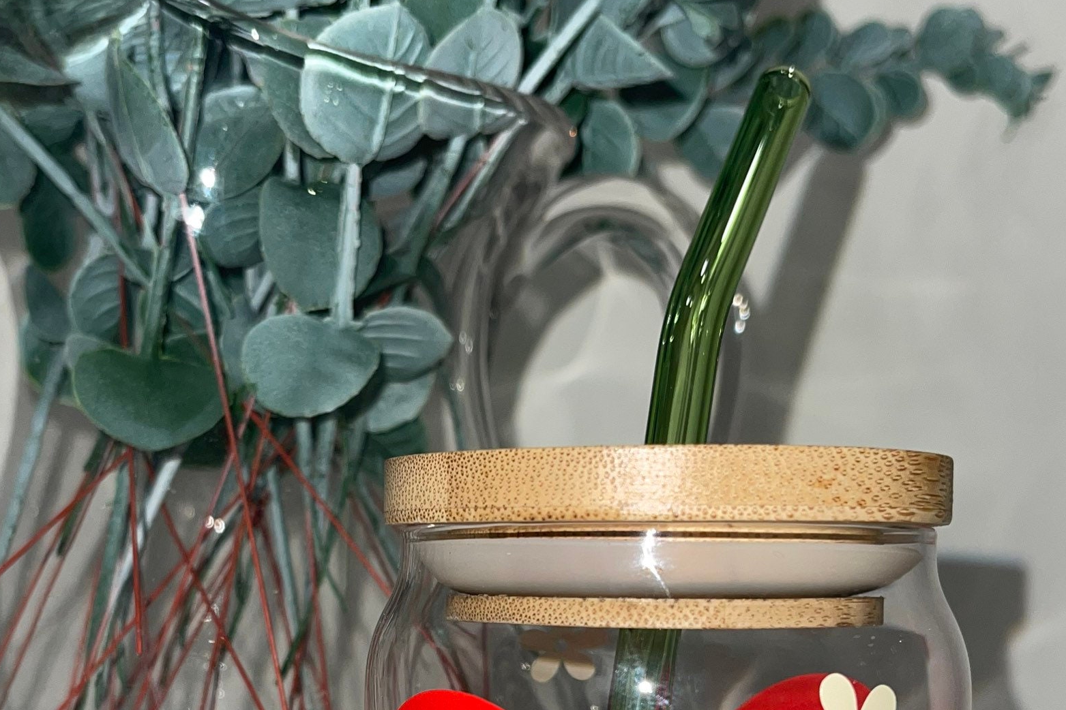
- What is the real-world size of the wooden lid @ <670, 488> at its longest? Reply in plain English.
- The maximum extent of the wooden lid @ <670, 488> is roughly 0.067 metres.
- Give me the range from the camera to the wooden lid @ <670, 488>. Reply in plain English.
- The distance from the camera to the wooden lid @ <670, 488> is 0.306 metres.
